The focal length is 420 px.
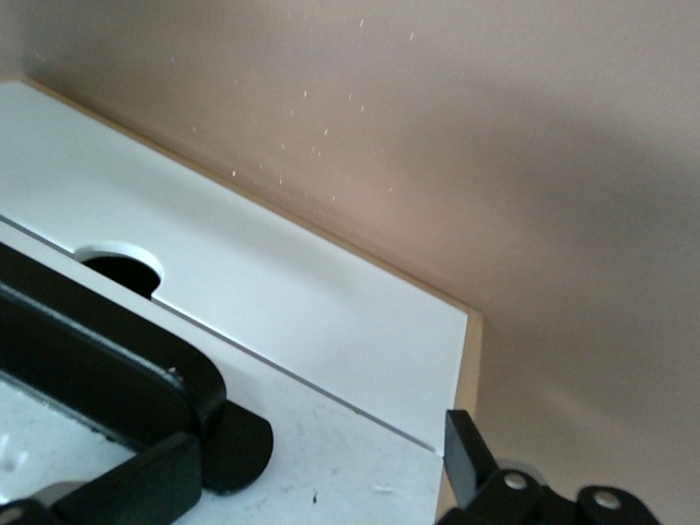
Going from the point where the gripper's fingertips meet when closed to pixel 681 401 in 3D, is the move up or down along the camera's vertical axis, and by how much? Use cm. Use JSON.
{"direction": "down", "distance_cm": 2.4}

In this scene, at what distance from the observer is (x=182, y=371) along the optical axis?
0.116 m

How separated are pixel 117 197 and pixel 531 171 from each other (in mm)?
204

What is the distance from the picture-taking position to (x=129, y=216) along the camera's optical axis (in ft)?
0.645

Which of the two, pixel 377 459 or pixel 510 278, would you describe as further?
pixel 510 278

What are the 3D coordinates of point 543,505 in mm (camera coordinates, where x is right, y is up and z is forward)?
(45, -57, 98)

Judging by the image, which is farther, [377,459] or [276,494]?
[377,459]

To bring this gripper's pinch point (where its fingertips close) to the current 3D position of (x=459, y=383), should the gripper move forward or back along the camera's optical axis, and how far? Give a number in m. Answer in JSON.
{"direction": "forward", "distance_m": 0.035}

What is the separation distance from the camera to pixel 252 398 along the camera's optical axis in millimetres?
152

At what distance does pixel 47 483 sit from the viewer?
0.389 feet

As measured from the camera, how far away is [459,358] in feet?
0.695

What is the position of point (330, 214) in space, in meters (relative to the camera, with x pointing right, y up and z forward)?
(-0.013, 0.030, 0.257)

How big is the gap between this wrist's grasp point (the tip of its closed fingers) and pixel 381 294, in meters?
0.079

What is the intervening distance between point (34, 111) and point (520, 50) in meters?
0.250

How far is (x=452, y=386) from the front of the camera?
7.67 inches

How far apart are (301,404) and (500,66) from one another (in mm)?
171

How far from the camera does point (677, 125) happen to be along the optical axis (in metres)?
0.185

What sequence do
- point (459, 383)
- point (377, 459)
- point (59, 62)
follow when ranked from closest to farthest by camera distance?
point (377, 459) → point (459, 383) → point (59, 62)

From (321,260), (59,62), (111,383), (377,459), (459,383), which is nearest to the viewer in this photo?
(111,383)

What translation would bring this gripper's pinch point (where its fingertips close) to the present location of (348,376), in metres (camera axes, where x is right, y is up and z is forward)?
(0.009, 0.013, 0.013)

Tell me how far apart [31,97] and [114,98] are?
1.64 inches

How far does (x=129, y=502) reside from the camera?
0.335ft

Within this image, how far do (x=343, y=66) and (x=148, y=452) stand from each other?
186 mm

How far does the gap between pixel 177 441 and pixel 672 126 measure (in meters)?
0.234

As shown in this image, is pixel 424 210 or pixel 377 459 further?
pixel 424 210

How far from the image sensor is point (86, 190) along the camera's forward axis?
19.8 centimetres

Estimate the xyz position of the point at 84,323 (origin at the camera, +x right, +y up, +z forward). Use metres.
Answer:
(-0.075, -0.016, 0.117)
